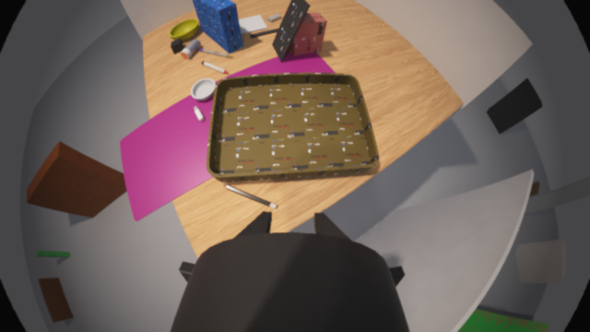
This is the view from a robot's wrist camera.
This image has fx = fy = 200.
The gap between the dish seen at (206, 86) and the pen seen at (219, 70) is 0.039 m.
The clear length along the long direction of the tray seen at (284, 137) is 0.307 m.
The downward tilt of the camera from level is 72°.
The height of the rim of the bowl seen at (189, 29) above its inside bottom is 0.036 m.
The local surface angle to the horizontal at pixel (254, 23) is 0°.
